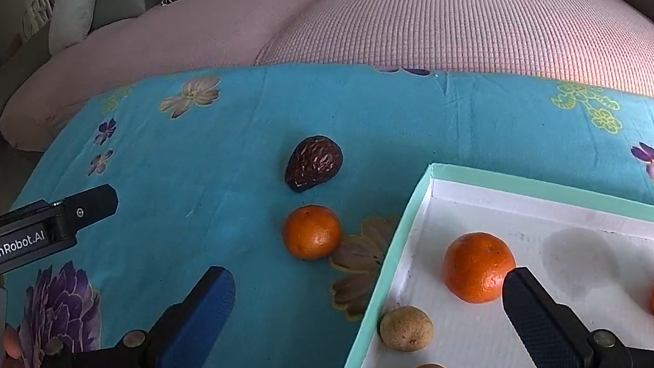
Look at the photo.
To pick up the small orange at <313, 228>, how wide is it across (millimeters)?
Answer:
36 millimeters
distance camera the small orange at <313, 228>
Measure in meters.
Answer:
0.185 meters
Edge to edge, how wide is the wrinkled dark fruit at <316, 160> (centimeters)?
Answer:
4.4 centimeters
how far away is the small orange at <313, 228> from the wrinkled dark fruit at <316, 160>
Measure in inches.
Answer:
2.1 inches
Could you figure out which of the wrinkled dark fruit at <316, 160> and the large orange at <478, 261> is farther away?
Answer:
the wrinkled dark fruit
